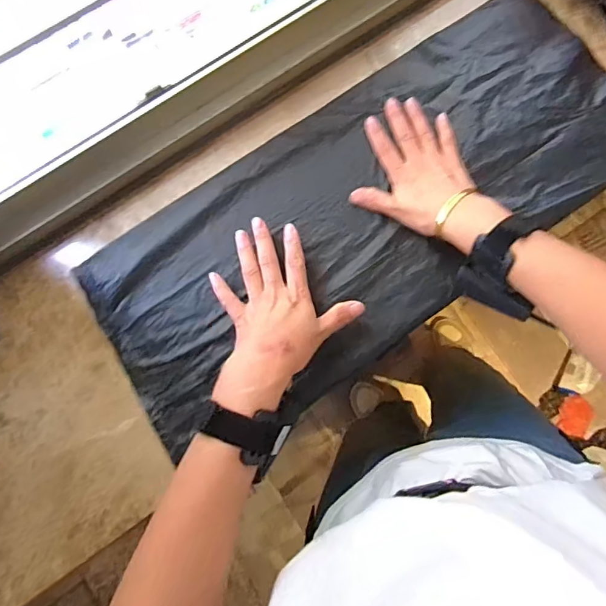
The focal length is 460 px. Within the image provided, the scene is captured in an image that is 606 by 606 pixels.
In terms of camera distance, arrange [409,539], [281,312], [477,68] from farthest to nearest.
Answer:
[477,68]
[281,312]
[409,539]

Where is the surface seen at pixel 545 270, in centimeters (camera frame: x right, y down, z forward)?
(17.8, -2.5, 32.4)

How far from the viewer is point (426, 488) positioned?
0.391 m

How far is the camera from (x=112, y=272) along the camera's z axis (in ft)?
1.557

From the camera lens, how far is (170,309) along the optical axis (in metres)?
0.472

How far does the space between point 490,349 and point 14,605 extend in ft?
3.535

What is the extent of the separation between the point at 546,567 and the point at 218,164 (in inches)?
16.61

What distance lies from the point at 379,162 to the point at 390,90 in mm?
83

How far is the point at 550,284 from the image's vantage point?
32.3 cm

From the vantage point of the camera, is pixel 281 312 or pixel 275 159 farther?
pixel 275 159

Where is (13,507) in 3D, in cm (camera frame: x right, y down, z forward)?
(-25.2, 17.2, 47.3)

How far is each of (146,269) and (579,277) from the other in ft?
1.259

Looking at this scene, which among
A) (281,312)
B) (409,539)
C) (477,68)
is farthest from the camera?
(477,68)

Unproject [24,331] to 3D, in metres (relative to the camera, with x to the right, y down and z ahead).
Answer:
(-0.266, 0.020, 0.487)

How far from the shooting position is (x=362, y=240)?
452mm

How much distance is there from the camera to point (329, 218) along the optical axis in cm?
45.6

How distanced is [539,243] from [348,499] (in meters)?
0.286

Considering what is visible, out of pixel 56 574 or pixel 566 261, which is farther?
pixel 56 574

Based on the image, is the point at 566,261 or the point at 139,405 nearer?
the point at 566,261

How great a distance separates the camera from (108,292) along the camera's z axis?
472 mm

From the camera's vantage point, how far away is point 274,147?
1.549ft

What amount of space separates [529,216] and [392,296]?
15.6cm

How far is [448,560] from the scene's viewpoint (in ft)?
0.848
